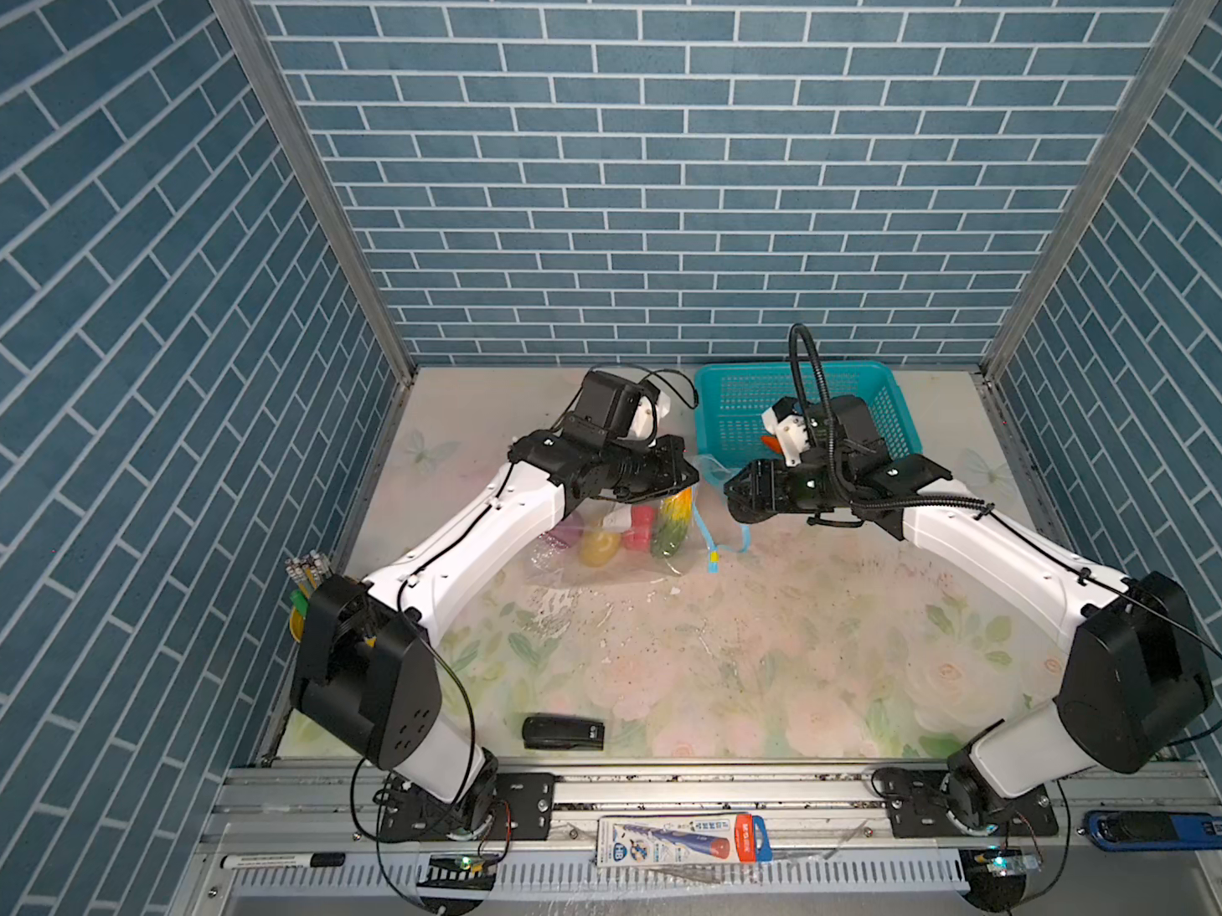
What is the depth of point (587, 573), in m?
0.944
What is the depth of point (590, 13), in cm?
78.7
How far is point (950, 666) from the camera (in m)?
0.866
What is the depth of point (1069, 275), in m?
1.044
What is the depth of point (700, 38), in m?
0.810
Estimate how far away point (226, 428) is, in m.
0.770
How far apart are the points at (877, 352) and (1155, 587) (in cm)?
83.7
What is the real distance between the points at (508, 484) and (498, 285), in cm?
65.6
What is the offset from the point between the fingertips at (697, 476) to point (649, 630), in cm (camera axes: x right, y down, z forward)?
-6.7, 22.9, 7.9
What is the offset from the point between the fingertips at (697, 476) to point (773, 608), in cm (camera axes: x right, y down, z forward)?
11.8, 20.6, 10.8
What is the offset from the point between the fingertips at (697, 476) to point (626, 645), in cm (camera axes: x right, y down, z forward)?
-10.0, 24.6, 6.5
